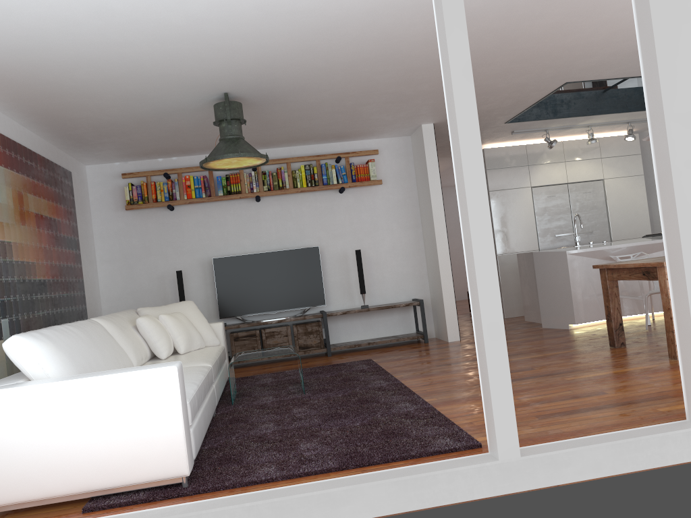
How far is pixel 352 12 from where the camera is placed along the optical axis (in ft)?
12.0

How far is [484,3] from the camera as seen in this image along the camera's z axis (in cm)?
374

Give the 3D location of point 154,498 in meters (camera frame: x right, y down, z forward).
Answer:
(-0.88, 1.10, 2.75)

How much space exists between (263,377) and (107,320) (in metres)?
1.80

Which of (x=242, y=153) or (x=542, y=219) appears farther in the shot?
(x=542, y=219)

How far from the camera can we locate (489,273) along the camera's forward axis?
7.47 ft

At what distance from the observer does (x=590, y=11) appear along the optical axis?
409 centimetres

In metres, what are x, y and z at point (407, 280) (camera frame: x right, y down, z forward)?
(0.76, 0.26, 7.33)

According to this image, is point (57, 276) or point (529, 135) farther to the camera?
point (529, 135)

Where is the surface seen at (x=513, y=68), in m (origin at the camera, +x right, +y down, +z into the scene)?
(1.45, -1.64, 5.16)

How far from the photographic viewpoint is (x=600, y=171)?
874 cm

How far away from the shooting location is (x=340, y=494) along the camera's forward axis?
228 cm

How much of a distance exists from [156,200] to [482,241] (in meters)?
5.27

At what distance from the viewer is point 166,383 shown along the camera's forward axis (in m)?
2.83

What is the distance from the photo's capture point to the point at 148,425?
281cm

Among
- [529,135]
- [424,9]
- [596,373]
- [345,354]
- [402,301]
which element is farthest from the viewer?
[529,135]

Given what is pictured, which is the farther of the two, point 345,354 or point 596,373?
point 345,354

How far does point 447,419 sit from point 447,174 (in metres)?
8.21

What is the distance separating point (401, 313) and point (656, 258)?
9.91 ft

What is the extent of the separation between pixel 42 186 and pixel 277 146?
266 centimetres

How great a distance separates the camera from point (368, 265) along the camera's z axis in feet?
23.8

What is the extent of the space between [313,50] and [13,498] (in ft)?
10.5

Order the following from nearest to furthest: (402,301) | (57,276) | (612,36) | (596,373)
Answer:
(596,373)
(612,36)
(57,276)
(402,301)
